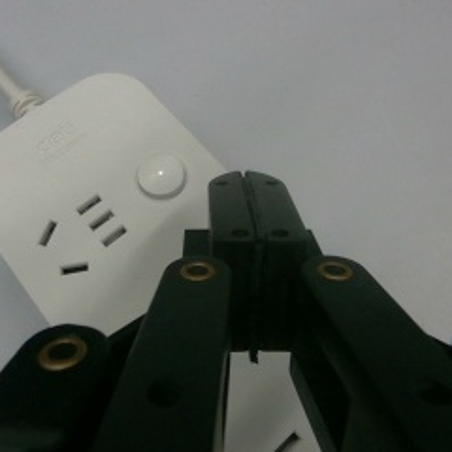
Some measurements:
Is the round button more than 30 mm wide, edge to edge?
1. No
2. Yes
1. No

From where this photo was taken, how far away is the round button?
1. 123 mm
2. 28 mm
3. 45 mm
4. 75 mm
1. 123 mm

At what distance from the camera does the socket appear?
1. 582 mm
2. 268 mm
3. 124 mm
3. 124 mm

